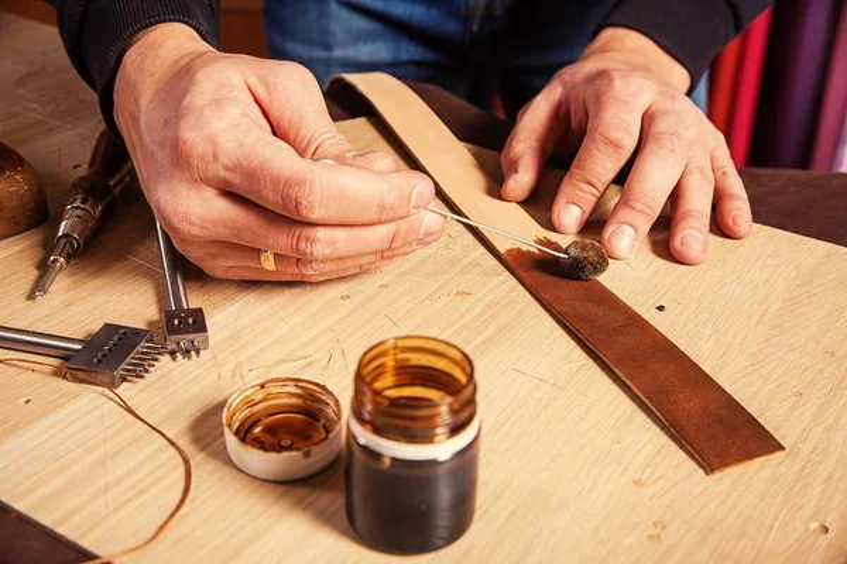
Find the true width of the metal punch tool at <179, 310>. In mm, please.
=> 16 mm
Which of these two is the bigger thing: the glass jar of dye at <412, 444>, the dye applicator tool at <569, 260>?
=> The dye applicator tool
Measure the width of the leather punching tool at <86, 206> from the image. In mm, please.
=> 18 mm
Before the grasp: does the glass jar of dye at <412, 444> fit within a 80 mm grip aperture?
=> Yep
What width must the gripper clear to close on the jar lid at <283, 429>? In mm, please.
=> 44 mm
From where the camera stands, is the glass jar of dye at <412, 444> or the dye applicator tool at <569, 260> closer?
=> The glass jar of dye
